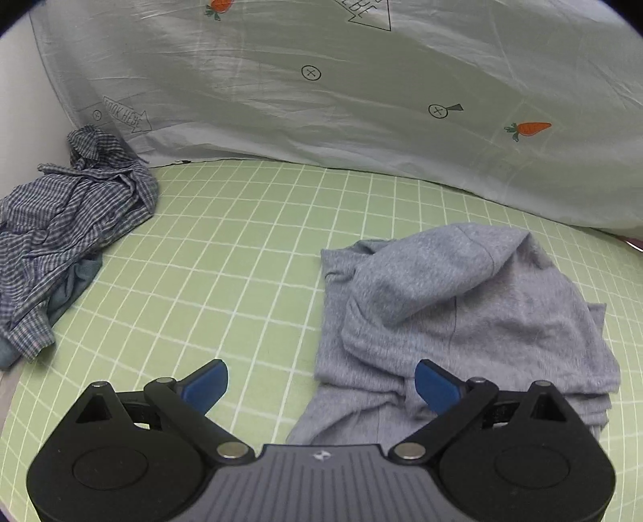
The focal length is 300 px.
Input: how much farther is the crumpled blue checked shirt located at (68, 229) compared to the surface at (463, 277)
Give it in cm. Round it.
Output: 11
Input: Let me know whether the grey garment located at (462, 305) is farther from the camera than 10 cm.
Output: Yes
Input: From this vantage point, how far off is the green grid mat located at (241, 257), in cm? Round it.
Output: 35
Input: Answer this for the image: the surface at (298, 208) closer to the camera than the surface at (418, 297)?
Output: No
